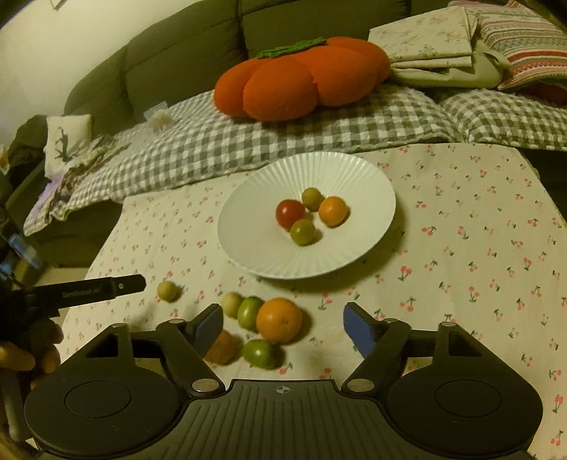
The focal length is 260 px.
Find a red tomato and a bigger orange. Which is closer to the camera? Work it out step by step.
Red tomato: at (290, 212), depth ≈ 31.0 cm
Bigger orange: at (280, 321), depth ≈ 22.3 cm
Compare the depths: 22.3 < 31.0
Closer to the camera: bigger orange
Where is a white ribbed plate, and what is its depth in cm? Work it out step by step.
Location: (358, 177)
Edges: (218, 239), (394, 191)
Size in the image = √((394 - 218)² + (239 - 191)²) = 182 px
True size ≈ 20.7 cm
Distance from the camera = focal length · true size / size in the image = 260 · 20.7 / 182 = 29.6 cm
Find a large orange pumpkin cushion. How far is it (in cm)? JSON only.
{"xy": [301, 81], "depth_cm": 35.8}
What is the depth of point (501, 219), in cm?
24.1
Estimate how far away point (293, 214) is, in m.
0.31
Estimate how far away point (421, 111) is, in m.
0.37
